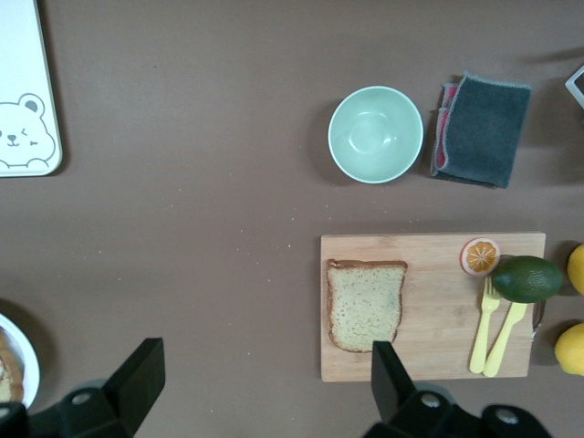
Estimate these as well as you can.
To be level with the slice near (365, 304), the gripper must still advance 34.5 centimeters.
Relative to my fingers, the slice near (365, 304) is on my right.
